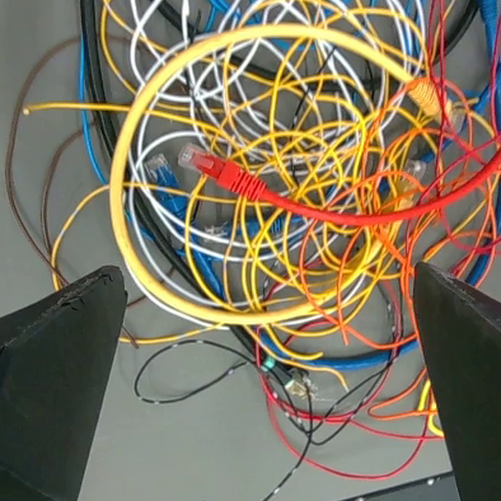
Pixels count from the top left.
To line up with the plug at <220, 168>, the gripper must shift left.
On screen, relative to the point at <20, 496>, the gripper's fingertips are higher.
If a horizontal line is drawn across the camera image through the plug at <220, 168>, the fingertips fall below it.
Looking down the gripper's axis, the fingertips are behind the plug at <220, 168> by 4 in.
